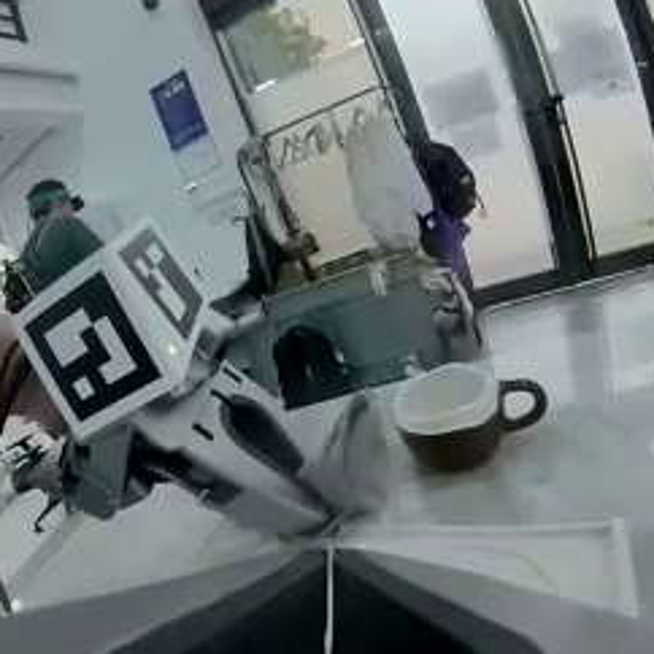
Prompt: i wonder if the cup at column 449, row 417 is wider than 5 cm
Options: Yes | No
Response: Yes

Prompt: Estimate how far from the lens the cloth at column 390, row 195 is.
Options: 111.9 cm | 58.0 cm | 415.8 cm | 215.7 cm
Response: 215.7 cm

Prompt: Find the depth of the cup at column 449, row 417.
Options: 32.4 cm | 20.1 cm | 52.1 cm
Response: 32.4 cm

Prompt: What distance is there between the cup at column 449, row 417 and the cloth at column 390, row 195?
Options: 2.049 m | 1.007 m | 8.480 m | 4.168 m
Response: 2.049 m

